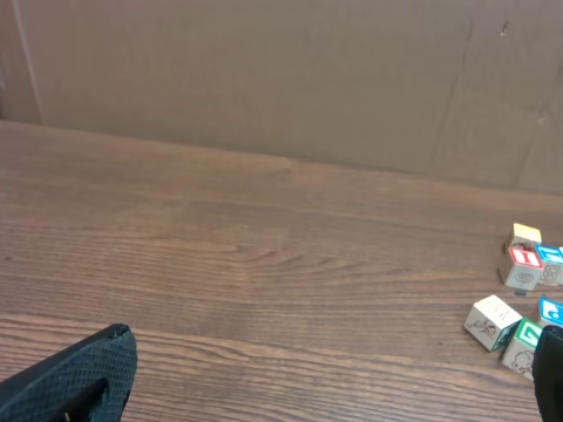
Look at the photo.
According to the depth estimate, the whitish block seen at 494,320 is 30.9 centimetres from the camera.
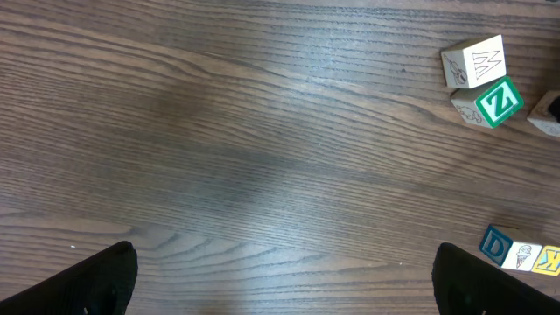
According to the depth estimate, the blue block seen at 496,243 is 27.2 centimetres from the camera.
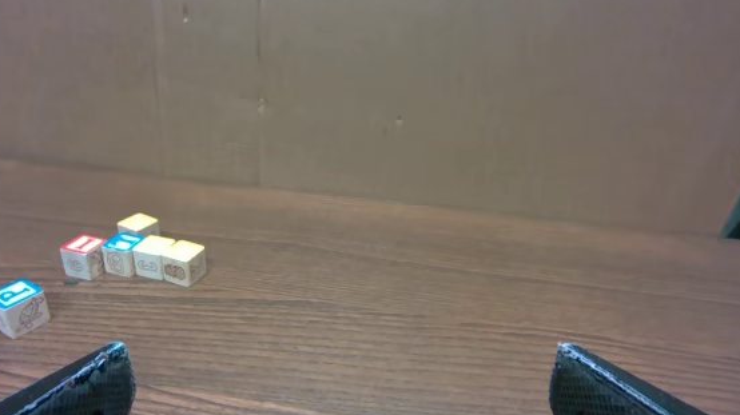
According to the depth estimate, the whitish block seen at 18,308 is 33.3 centimetres from the camera.
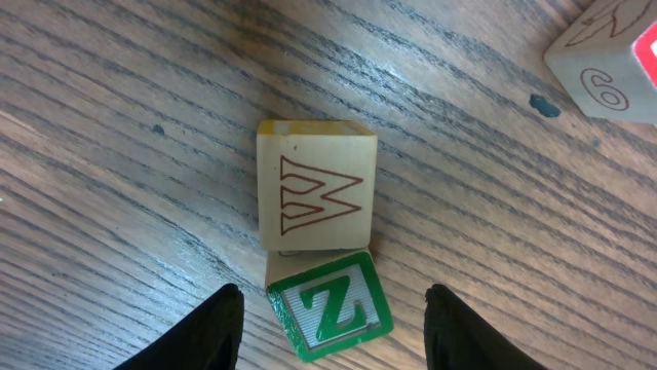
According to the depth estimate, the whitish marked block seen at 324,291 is 9.1 centimetres from the camera.
